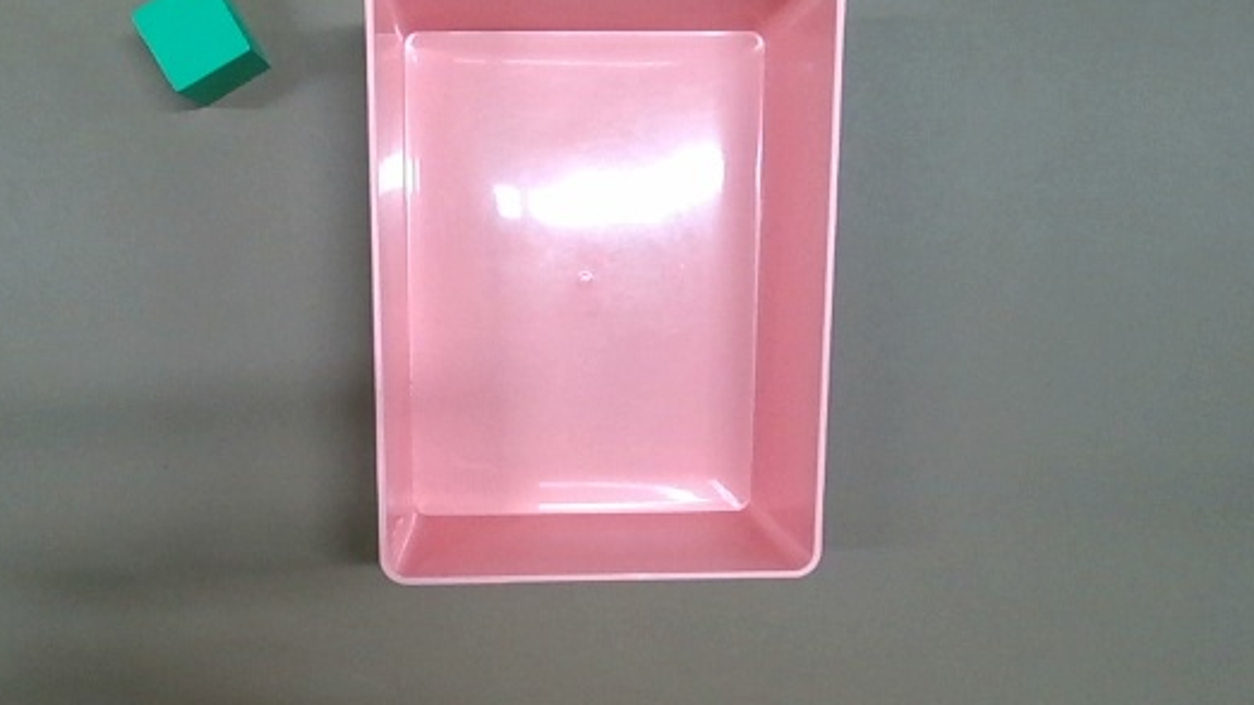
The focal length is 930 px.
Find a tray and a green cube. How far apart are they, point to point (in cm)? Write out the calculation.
Tray: at (826, 279), depth ≈ 48.4 cm
Green cube: at (200, 34), depth ≈ 49.9 cm
Offset in the image plane ≈ 35.9 cm
Depth offset = 49.9 - 48.4 = 1.5 cm
Distance = sqrt(offset in the image plane^2 + depth offset^2) = sqrt(35.9^2 + 1.5^2) = 35.9 cm
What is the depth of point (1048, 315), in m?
0.584
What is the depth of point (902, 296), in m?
0.580
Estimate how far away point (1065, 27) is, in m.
0.557
